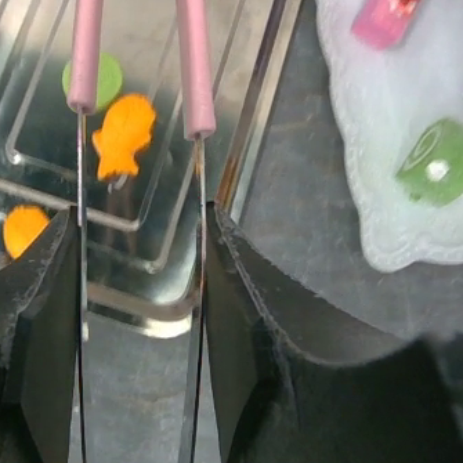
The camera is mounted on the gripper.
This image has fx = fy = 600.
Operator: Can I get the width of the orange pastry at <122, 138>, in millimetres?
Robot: 35 mm
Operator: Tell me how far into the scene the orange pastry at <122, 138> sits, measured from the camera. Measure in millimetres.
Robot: 423 mm
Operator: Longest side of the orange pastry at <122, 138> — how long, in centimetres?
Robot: 6.6 cm
